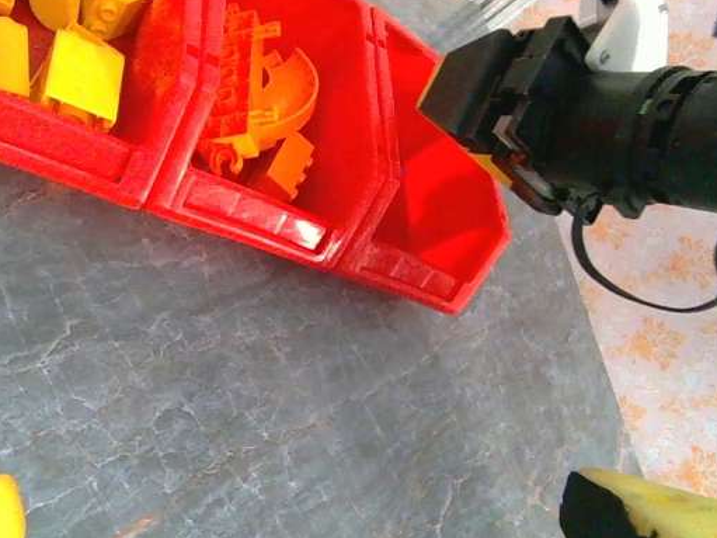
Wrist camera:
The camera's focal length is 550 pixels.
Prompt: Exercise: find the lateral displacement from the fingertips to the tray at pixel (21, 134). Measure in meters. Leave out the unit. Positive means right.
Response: -0.113

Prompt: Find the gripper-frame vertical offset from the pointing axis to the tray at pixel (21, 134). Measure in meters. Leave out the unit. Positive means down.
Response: -0.033

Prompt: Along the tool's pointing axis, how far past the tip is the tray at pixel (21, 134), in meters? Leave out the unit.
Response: 0.168

